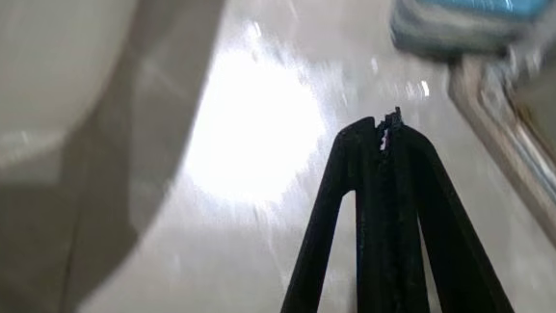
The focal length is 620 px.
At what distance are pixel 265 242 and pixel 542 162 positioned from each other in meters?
0.26

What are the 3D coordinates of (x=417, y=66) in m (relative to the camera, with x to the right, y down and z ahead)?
(0.133, -0.086, 0.588)

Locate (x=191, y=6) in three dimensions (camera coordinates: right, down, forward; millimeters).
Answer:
(-79, -137, 572)

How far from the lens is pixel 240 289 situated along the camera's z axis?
1.934 ft

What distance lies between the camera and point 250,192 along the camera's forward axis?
58.3 centimetres

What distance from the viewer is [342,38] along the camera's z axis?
1.937ft

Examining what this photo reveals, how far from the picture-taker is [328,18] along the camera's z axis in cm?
58.3

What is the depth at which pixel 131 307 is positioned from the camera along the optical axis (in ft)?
1.96

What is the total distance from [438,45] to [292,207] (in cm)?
20.0

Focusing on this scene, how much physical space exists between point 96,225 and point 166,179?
80mm

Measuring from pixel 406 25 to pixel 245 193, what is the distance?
210 mm

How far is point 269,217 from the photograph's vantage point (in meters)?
0.58

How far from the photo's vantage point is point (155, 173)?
1.907 ft

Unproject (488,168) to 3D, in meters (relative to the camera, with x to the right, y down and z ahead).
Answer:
(0.201, 0.011, 0.582)

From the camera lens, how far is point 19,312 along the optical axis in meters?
0.60

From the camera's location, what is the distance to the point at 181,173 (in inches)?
22.84

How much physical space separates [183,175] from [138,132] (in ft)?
0.19

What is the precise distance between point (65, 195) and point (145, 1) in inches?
7.64
